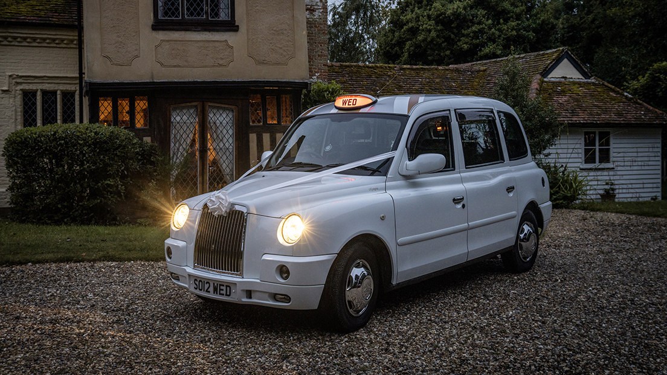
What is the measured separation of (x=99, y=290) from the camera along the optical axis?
20.4 feet

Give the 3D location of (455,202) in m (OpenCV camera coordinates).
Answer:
(1.21, 0.15, 5.82)

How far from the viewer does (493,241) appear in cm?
640

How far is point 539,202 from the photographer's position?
7395 millimetres

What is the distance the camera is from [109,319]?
5125 mm

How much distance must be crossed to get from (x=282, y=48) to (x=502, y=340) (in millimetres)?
9892

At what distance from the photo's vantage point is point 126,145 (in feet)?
36.2

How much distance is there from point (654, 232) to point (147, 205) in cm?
949

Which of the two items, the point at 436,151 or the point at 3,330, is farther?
the point at 436,151

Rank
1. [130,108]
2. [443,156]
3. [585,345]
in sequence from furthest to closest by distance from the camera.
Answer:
[130,108]
[443,156]
[585,345]

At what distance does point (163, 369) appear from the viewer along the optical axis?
3955 mm

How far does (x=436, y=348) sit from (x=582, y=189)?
1269cm

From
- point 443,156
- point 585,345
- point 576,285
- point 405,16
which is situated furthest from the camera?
point 405,16

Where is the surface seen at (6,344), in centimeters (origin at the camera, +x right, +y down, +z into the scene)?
(-244, 117, 441)

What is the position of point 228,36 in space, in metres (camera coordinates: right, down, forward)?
(-2.31, -3.32, 12.98)

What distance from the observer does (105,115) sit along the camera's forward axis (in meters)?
13.1

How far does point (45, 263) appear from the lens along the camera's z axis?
7.54 m

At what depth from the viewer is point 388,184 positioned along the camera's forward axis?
522 cm

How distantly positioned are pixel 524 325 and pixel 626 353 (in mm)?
847

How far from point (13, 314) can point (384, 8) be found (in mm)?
33114

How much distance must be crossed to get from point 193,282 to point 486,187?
127 inches

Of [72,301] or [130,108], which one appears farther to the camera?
[130,108]

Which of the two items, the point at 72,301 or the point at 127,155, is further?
the point at 127,155
